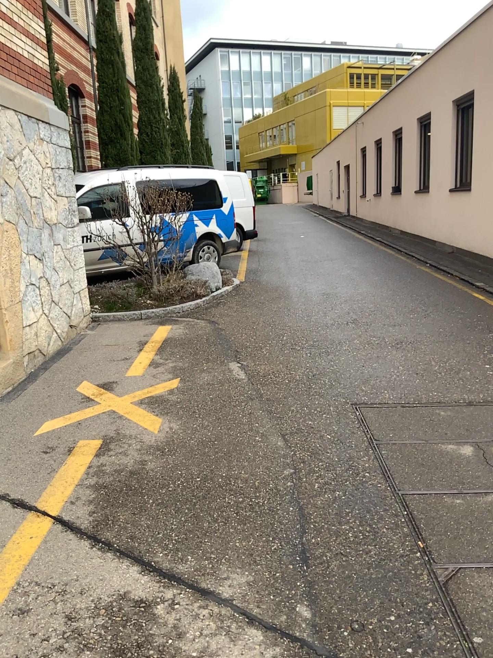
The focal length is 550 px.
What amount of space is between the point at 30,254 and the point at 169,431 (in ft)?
7.81

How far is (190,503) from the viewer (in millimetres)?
2701

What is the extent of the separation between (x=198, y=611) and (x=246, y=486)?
2.94 ft

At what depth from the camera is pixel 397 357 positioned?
4871 millimetres

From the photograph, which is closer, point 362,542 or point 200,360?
point 362,542

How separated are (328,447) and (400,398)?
3.13ft

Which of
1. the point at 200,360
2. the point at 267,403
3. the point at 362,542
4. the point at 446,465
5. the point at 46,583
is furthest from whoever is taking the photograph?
the point at 200,360

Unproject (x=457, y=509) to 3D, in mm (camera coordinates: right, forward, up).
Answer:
(1012, 2609, -894)

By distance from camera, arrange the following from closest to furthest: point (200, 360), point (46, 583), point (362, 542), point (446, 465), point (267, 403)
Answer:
point (46, 583)
point (362, 542)
point (446, 465)
point (267, 403)
point (200, 360)

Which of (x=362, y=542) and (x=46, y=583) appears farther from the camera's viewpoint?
(x=362, y=542)

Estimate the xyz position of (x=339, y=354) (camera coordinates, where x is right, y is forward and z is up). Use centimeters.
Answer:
(85, 499, -30)

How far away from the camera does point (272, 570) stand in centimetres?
222

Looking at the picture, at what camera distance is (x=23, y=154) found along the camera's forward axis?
4848mm

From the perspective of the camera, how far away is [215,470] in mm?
3023

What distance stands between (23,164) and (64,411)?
92.3 inches

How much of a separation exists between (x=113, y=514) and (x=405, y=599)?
1.37m

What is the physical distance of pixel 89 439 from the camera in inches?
134

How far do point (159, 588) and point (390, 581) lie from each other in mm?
906

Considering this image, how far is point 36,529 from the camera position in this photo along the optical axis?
2441 mm

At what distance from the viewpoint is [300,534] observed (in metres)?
2.46

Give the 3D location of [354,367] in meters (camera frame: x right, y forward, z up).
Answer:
(0.93, 4.64, -0.39)

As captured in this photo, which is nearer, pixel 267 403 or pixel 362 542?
pixel 362 542

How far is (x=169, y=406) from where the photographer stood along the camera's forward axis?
392 cm
